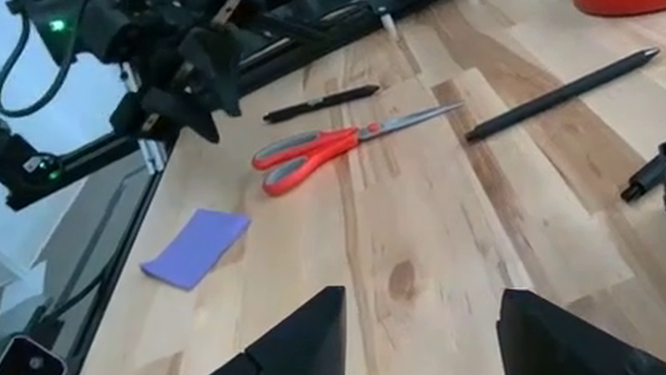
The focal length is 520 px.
Input: Where does the scissors sit, left or right, with respect to the gripper?
Output: left
Input: How far past the fingertips, in the pointing direction, is the scissors in millimeters?
Output: 356 mm
